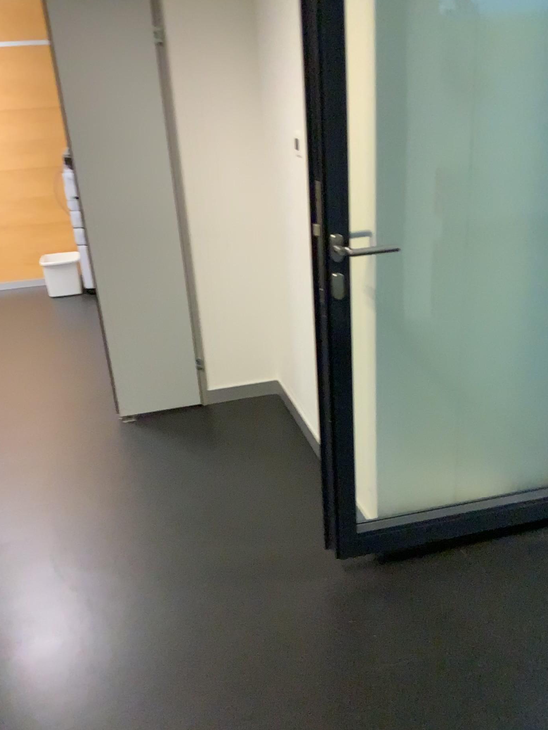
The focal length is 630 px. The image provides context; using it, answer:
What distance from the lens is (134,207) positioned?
2901mm

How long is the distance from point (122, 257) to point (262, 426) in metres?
1.04

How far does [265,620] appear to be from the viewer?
72.2 inches

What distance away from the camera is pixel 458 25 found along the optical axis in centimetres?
159

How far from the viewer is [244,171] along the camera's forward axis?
2.96 meters

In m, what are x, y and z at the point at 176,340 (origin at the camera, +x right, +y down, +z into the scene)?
(-0.50, -0.12, 3.20)

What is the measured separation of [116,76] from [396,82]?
1.55 meters

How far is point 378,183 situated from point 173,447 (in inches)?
65.0

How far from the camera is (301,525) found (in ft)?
7.38

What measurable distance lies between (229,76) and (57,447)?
1879mm

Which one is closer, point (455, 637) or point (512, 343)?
point (455, 637)

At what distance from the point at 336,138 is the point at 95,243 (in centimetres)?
170

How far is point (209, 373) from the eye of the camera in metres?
3.32

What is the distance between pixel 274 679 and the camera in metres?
1.64

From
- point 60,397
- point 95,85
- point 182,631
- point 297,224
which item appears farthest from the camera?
point 60,397

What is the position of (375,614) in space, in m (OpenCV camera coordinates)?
(0.29, 0.72, 1.81)

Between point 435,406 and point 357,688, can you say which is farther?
point 435,406

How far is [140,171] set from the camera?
2852mm

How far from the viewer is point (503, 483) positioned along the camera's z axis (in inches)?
85.2

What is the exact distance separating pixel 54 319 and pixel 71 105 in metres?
2.50

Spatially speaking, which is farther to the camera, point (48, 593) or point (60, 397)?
point (60, 397)

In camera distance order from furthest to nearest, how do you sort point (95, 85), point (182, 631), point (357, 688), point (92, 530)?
1. point (95, 85)
2. point (92, 530)
3. point (182, 631)
4. point (357, 688)

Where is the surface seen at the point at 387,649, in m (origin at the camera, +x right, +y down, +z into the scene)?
(0.30, 0.77, 1.69)
